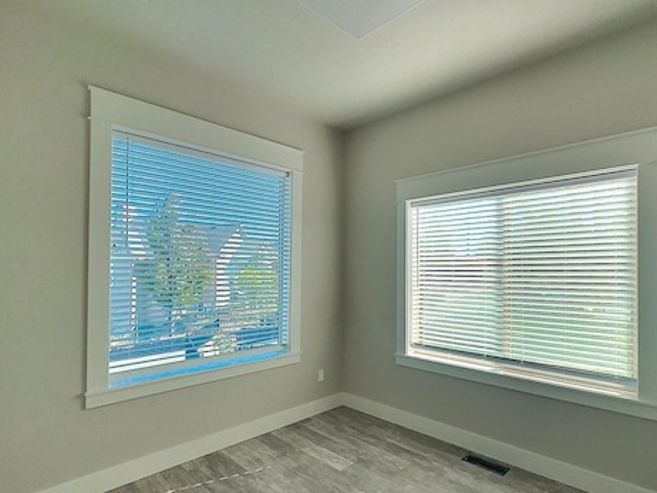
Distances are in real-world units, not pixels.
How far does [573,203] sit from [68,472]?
3.60 metres

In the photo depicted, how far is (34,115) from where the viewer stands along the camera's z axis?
2374 millimetres

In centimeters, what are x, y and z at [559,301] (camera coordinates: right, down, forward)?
(159, 38, 237)

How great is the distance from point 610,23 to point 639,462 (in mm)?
2599

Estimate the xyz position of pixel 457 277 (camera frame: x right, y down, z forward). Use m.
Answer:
(1.09, 0.27, 3.00)

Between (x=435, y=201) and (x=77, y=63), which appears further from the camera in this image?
(x=435, y=201)

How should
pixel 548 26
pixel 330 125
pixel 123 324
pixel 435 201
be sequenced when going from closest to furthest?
1. pixel 548 26
2. pixel 123 324
3. pixel 435 201
4. pixel 330 125

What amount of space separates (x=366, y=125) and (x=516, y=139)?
1.59 meters

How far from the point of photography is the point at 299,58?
2708 mm

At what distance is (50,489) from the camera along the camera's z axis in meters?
2.26

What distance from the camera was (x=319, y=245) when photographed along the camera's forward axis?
12.3 feet

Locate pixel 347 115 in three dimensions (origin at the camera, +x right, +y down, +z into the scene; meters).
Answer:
(0.21, -1.23, 3.63)

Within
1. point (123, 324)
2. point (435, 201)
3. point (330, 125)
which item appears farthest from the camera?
point (330, 125)

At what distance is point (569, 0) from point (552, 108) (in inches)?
26.8

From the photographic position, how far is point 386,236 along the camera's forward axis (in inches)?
139

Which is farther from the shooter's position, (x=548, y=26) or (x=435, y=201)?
(x=435, y=201)

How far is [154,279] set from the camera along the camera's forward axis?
271 cm

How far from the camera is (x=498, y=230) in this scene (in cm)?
275

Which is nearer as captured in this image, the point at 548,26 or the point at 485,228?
the point at 548,26

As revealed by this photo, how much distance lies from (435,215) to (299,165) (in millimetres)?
1354

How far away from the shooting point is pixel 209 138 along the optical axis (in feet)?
9.87

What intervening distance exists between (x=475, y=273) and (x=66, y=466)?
9.88ft

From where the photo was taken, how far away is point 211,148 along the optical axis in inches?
119
